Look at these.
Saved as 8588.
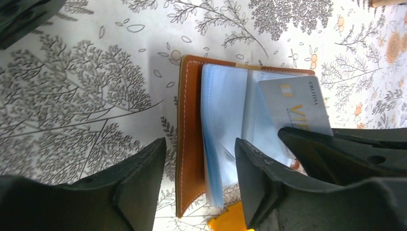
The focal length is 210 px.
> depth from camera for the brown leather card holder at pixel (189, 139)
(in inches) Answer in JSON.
{"result_in": 6.4}
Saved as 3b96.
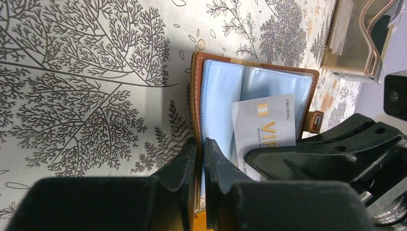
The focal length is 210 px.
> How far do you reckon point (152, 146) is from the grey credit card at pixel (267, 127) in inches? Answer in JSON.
{"result_in": 4.1}
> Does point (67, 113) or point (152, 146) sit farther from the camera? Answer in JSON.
{"result": "point (152, 146)"}
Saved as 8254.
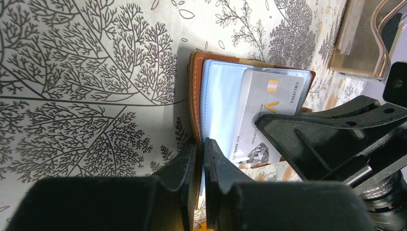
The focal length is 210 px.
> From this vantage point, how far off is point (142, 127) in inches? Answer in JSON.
{"result_in": 4.7}
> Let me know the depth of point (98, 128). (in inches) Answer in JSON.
{"result_in": 4.0}
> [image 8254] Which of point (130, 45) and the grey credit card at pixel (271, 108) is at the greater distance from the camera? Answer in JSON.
{"result": "grey credit card at pixel (271, 108)"}
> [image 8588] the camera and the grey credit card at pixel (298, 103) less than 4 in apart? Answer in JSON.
{"result": false}
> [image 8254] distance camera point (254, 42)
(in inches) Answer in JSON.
{"result_in": 6.8}
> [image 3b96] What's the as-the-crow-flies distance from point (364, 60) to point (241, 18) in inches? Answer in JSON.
{"result_in": 9.8}
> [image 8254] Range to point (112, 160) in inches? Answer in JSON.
{"result_in": 4.4}
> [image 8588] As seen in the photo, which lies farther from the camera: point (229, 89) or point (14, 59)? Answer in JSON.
{"result": "point (229, 89)"}
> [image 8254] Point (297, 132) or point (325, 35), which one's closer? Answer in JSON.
{"result": "point (297, 132)"}
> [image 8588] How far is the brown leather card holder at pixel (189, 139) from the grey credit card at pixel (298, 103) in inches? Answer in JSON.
{"result_in": 3.5}
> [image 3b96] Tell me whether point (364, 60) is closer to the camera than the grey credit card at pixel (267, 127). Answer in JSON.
{"result": false}
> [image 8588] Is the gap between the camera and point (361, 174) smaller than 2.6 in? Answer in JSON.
{"result": false}
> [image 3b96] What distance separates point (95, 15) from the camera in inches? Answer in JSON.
{"result_in": 3.9}
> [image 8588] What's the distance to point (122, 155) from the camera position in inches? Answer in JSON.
{"result_in": 5.7}
